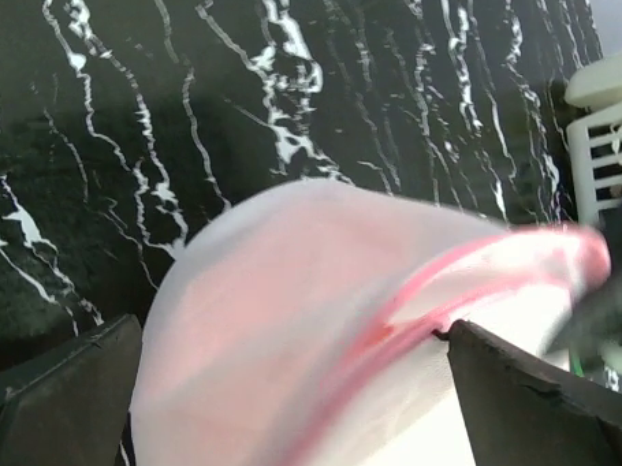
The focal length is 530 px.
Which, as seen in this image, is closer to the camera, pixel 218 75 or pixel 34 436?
pixel 34 436

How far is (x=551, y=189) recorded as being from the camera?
0.563m

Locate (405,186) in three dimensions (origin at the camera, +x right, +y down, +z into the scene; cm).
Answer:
(6.9, -3.3, 39.2)

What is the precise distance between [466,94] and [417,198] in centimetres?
13.0

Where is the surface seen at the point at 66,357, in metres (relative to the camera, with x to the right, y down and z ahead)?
(-0.050, 0.026, 0.107)

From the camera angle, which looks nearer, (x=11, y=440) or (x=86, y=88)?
(x=11, y=440)

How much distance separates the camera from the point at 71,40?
24.1 centimetres

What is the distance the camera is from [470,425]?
130 millimetres

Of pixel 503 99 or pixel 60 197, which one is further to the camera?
pixel 503 99

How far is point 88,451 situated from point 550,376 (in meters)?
0.097

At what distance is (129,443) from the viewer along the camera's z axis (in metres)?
0.229

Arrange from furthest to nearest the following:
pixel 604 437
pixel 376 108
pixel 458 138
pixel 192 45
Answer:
pixel 458 138
pixel 376 108
pixel 192 45
pixel 604 437

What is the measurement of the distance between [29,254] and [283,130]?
6.29 inches

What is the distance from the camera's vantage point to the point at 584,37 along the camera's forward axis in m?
0.693

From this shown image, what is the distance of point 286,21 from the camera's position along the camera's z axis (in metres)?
0.334

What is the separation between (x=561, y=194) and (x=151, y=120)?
0.469 meters

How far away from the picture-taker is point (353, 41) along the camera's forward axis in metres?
0.375

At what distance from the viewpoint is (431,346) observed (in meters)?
0.151

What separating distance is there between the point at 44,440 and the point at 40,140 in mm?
167

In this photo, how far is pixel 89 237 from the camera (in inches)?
9.15

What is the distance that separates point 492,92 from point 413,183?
16.9cm

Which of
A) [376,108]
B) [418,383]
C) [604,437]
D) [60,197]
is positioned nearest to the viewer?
[604,437]

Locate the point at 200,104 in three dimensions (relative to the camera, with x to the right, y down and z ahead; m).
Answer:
(-0.058, -0.067, 0.282)
